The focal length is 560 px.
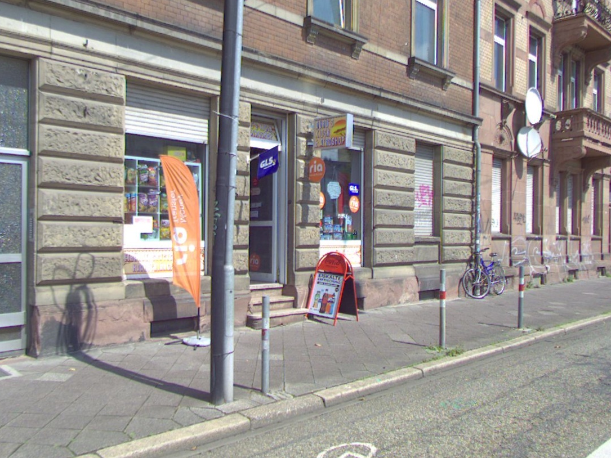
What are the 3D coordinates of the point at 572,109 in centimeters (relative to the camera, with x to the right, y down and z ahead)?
(757, -328, 1709)

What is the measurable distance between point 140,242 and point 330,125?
3.61 m

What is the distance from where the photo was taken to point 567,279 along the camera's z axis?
697 inches

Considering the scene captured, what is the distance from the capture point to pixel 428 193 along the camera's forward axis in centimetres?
1269

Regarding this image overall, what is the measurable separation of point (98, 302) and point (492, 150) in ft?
35.8

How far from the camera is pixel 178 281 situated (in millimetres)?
6986

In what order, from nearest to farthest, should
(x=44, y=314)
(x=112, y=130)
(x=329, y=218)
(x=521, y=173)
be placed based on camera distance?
(x=44, y=314) < (x=112, y=130) < (x=329, y=218) < (x=521, y=173)

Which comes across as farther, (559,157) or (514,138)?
(559,157)

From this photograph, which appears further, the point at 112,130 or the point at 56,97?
the point at 112,130

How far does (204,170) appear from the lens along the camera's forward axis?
27.3 ft

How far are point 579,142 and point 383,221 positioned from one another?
8960 millimetres

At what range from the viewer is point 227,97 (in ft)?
16.0

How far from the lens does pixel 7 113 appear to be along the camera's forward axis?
595cm

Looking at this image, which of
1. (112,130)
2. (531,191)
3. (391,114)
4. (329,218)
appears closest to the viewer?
(112,130)

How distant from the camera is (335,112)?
995 centimetres

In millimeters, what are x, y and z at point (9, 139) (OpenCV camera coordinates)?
(-3377, -980, 6025)

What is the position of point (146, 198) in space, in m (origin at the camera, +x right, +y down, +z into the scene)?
(-2.19, -0.41, 7.48)

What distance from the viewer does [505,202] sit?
15.5 m

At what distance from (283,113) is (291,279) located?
2.66m

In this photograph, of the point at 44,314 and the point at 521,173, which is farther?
the point at 521,173

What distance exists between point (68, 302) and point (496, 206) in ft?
38.8

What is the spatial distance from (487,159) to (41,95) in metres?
11.1

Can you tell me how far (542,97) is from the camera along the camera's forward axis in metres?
17.1
